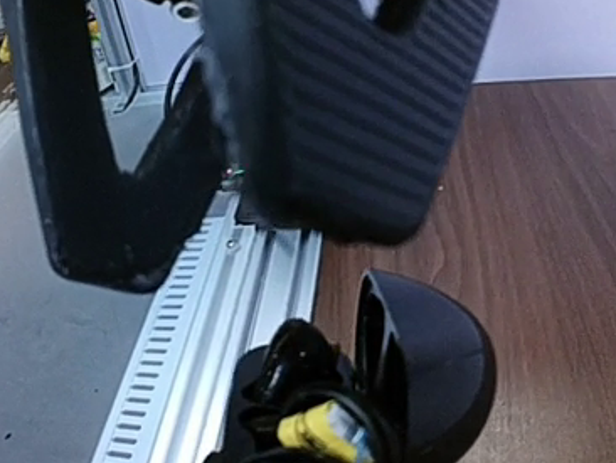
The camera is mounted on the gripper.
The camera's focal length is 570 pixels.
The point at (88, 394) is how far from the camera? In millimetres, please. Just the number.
379
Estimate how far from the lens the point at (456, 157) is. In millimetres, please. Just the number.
538
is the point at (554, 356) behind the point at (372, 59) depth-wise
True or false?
True
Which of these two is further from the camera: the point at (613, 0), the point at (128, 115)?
point at (128, 115)
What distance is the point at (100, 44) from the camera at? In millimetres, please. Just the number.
713
